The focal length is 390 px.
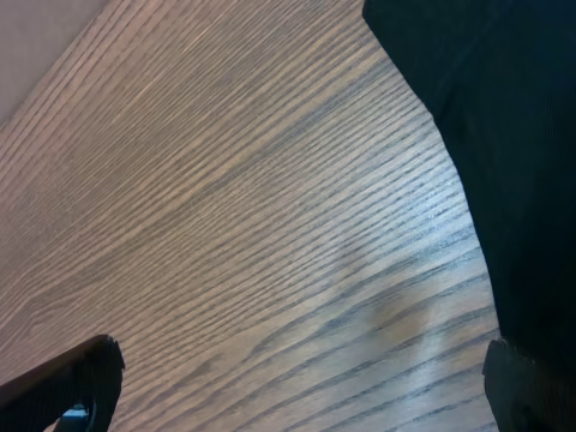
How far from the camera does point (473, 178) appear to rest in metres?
0.158

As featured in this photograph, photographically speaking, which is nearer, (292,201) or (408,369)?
(408,369)

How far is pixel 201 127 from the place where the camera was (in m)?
0.230

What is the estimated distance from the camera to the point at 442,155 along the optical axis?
0.165 m

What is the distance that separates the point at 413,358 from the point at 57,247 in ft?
0.859

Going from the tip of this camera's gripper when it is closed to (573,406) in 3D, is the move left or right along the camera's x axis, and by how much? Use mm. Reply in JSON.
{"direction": "right", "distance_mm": 45}

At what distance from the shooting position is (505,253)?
0.151 meters

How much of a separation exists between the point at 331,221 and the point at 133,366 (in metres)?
0.163

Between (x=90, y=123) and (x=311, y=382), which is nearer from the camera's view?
(x=311, y=382)

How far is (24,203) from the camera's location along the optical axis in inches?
12.49

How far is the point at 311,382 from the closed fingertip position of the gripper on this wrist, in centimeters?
10.7

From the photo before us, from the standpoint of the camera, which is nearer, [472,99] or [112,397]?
[112,397]

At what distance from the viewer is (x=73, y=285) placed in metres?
0.283

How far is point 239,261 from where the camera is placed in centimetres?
21.4

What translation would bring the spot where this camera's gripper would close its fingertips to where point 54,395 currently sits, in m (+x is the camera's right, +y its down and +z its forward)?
(-0.046, -0.002, -0.023)

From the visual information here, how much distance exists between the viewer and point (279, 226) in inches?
7.97

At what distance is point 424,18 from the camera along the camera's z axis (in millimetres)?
165

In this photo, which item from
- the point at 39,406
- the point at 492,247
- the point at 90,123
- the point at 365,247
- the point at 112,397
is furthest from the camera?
the point at 90,123

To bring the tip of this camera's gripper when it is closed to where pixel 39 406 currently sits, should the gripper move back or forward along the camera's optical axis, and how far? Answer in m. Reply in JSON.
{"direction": "back", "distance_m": 0.027}

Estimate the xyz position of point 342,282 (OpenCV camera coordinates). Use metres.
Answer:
(0.026, 0.032, 0.185)

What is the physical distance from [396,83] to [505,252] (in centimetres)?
8.7

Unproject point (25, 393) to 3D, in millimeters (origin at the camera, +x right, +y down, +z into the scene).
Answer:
(-43, 29, 66)

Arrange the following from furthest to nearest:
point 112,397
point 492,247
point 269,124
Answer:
1. point 269,124
2. point 492,247
3. point 112,397

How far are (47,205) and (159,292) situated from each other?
0.433 feet

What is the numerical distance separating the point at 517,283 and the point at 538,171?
4.5cm

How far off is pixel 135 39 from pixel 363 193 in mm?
191

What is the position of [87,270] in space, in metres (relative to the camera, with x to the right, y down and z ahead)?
(-0.140, 0.038, 0.276)
